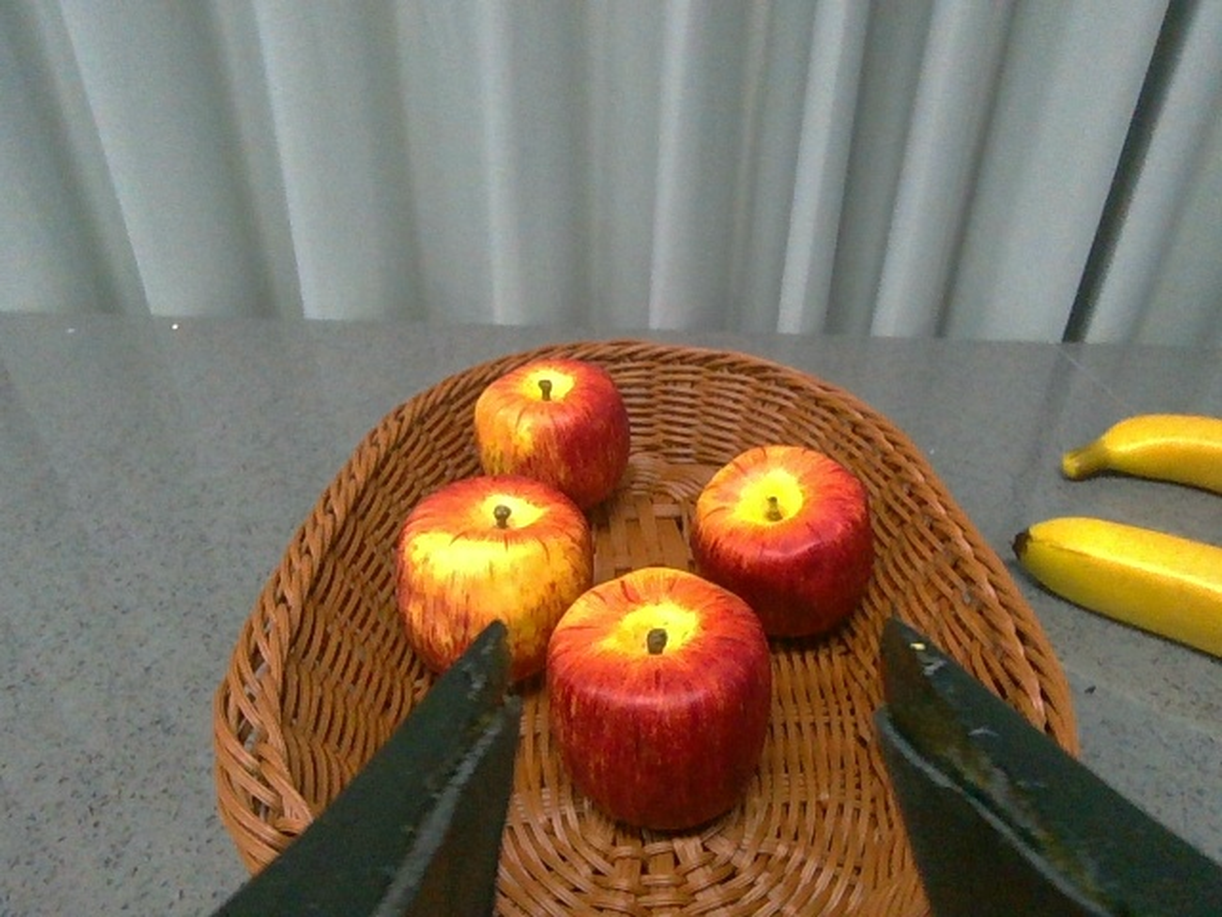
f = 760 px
(1) Would the banana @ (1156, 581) need to be nudged right or left to be horizontally centred in the image?
Solution: Left.
(2) Is the gripper opening of 130 mm too narrow to fit around the apple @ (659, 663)? Return a boolean.
Solution: False
(3) Could you check if the banana is to the left or right of the apple in this image?
Solution: Right.
(4) Relative to where the apple is, is the banana closer to the lens or farther from it?
Solution: Farther.
(5) Using the apple as the anchor, say whether the basket @ (325, 677) is right or left of it in the image.
Solution: Left.
